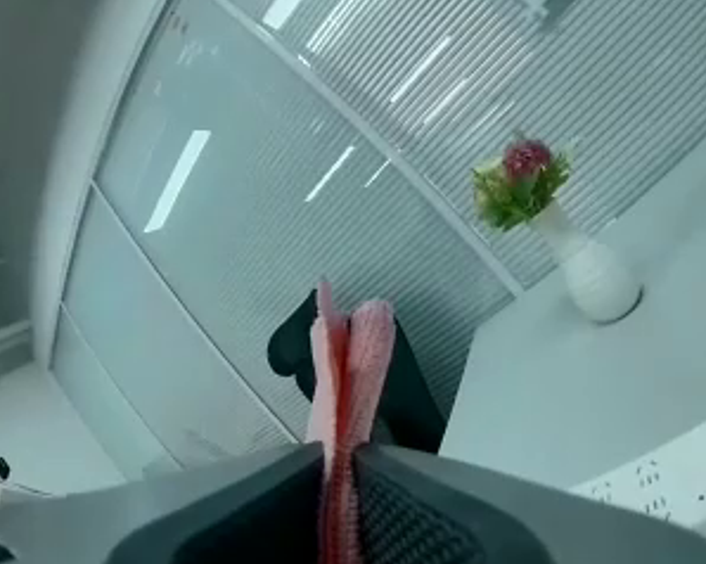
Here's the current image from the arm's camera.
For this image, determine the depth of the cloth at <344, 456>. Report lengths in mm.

That's 100 mm.

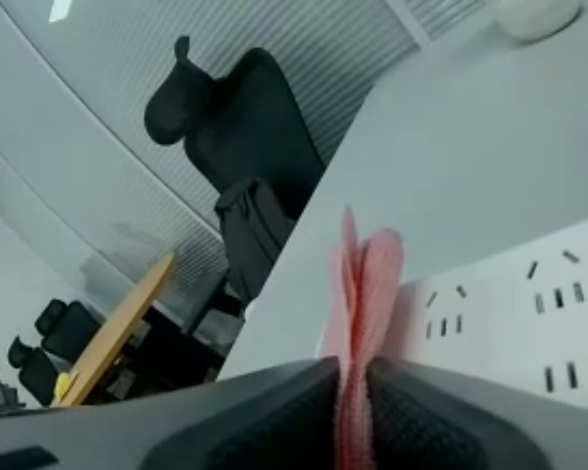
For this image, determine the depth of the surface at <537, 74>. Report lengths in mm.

That's 215 mm.

